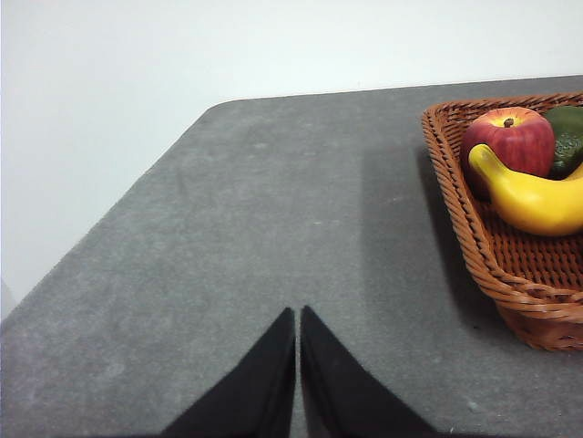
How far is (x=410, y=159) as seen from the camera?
46.2cm

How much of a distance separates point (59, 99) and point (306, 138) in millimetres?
517

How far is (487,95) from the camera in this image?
61.3 cm

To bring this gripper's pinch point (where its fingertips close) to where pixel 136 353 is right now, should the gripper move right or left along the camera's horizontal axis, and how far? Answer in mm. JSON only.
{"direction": "left", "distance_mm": 106}

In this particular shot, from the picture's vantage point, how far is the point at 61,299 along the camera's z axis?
0.32 meters

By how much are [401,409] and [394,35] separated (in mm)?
672

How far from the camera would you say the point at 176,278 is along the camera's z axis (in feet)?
1.08

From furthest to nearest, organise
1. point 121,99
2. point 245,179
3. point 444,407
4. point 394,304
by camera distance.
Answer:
point 121,99, point 245,179, point 394,304, point 444,407

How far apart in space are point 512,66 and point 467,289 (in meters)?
0.52

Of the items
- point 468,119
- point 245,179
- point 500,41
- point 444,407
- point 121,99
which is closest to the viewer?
point 444,407

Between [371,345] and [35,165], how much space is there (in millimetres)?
835

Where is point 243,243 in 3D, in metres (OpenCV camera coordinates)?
(-0.048, 0.021, 0.360)

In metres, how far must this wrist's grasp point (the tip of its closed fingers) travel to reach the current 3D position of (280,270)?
0.20

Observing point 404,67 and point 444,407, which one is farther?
point 404,67

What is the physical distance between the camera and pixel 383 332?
10.30 inches

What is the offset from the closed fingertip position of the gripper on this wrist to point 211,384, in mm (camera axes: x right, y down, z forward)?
(-52, 67, 120)

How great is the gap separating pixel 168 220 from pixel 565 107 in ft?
1.25

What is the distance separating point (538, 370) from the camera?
0.23 metres

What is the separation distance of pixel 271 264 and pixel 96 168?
64.5cm

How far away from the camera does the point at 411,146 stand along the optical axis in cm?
49.0

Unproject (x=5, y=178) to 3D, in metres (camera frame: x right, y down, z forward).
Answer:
(-0.600, -0.084, 0.850)

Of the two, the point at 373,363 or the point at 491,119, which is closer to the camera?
the point at 373,363

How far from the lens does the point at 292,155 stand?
1.666ft

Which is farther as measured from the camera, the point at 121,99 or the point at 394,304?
the point at 121,99

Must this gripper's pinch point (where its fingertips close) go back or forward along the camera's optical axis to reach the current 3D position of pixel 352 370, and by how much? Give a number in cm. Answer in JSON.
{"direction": "back", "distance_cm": 3.8}

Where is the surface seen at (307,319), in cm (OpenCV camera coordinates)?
(0.2, 2.7, 11.1)

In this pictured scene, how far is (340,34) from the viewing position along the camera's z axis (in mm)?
657
